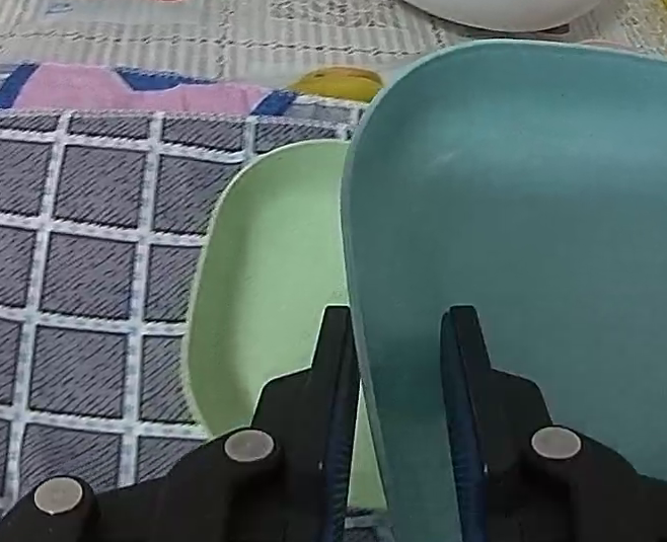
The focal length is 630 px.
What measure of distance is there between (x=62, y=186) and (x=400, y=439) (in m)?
0.186

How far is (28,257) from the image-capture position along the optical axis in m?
0.231

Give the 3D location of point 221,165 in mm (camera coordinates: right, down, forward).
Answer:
(-49, -44, 264)

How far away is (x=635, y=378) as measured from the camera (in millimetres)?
140

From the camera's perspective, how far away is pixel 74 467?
0.197m

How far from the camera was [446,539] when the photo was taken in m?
0.116

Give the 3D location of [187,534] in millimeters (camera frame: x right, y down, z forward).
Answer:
(-17, 31, 67)

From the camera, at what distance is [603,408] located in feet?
0.448

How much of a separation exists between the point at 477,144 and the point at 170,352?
0.454ft

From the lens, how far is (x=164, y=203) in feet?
0.830

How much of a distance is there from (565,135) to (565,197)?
0.017m

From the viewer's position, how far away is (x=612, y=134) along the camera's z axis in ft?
0.523

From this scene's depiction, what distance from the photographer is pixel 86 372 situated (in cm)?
21.9

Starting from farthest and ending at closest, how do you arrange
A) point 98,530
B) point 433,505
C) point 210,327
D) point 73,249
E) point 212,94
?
point 212,94 > point 73,249 > point 210,327 > point 433,505 > point 98,530

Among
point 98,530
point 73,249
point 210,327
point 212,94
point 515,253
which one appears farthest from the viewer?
point 212,94

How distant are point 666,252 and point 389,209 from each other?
0.080 m

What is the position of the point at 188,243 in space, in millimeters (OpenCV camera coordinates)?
(-59, -10, 250)

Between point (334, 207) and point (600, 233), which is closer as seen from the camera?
point (600, 233)

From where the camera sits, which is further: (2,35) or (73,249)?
(2,35)

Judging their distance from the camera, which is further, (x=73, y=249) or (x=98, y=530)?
(x=73, y=249)

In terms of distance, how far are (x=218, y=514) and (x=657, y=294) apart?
12.9 centimetres

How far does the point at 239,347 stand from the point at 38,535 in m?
0.162

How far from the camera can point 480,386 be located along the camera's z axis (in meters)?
0.094
